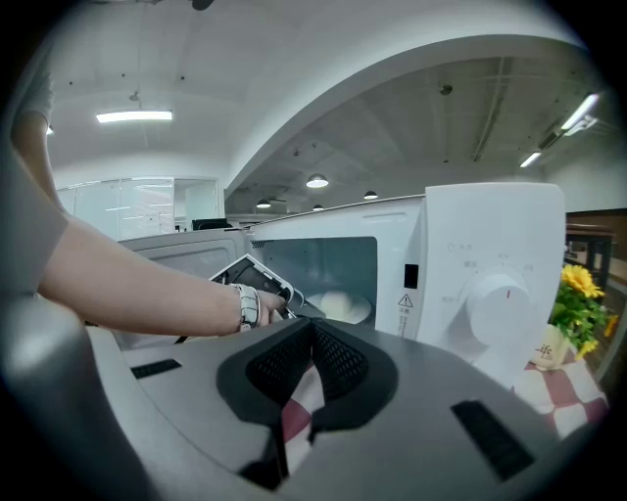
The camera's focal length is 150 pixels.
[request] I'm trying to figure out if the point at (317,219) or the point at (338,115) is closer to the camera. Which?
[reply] point at (317,219)
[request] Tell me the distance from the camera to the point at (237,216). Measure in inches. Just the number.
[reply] 189.1
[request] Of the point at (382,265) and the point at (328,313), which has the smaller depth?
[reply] point at (382,265)
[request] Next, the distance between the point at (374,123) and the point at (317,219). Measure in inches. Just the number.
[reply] 146.4
